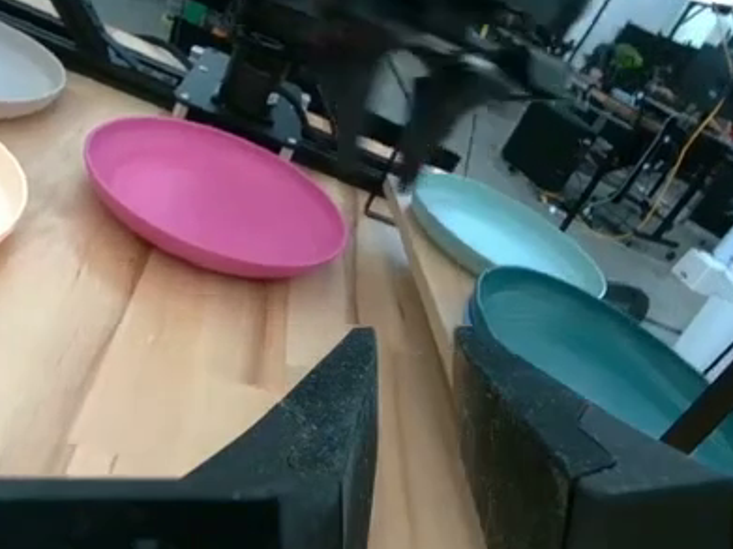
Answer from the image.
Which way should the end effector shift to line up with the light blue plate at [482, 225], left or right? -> Right.
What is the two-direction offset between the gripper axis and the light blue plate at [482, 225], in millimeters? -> Right by 90 mm, then down by 119 mm.
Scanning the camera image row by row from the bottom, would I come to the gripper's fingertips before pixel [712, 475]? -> No.
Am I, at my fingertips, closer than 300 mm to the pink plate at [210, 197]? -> No.
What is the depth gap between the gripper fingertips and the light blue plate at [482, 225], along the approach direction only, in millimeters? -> Around 416 mm.
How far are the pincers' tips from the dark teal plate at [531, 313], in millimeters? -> Around 317 mm.
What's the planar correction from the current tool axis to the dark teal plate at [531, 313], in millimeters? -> Right by 98 mm, then down by 132 mm.
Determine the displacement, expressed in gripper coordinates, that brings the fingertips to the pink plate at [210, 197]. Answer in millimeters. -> Left by 134 mm, then down by 77 mm, then forward by 358 mm.
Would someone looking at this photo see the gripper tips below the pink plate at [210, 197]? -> Yes.
